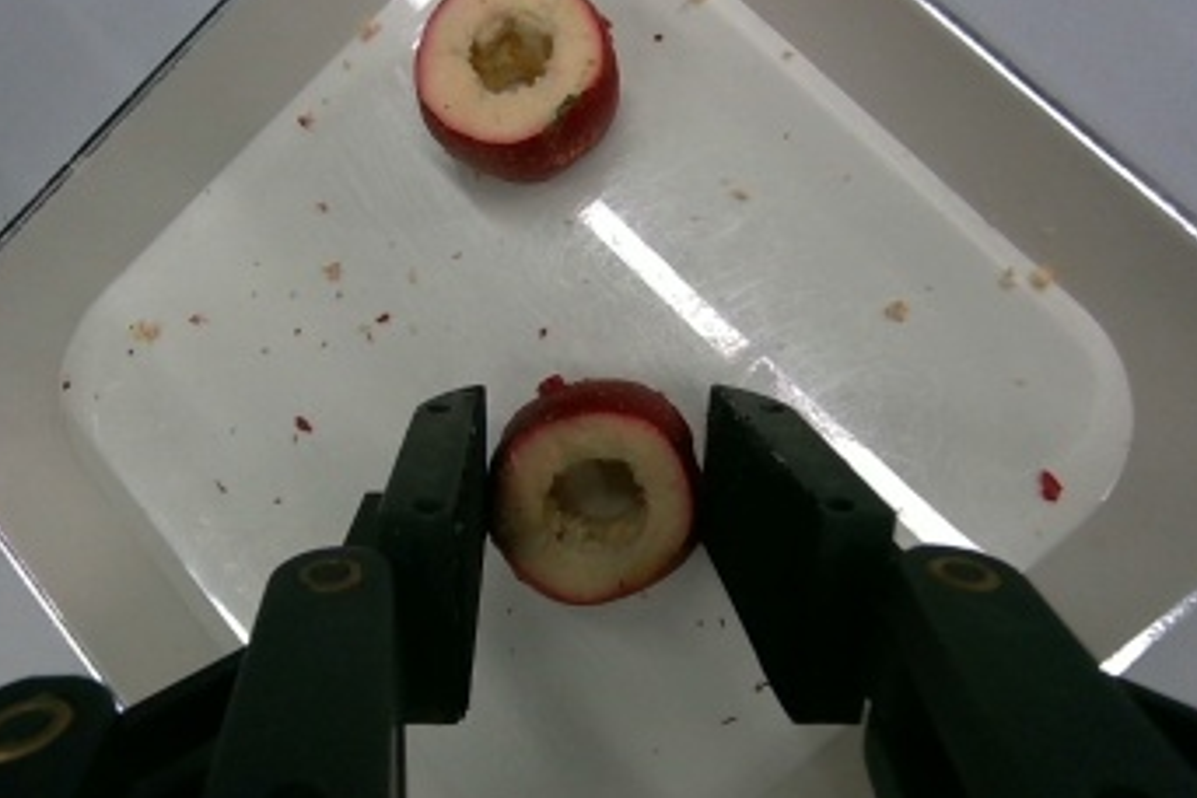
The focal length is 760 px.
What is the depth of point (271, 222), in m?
0.130
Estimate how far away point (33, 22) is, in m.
0.146
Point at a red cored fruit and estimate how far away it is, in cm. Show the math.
Position in the image: (512, 64)
Endpoints: (418, 78), (617, 78)
Size in the image = 617 − 418 = 199 px
Real size ≈ 2.8 cm
Depth = focal length × real size ÷ size in the image = 760 × 2.8 ÷ 199 = 10.7 cm
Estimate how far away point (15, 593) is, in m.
0.137
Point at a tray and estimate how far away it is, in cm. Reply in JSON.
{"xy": [845, 236], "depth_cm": 11.3}
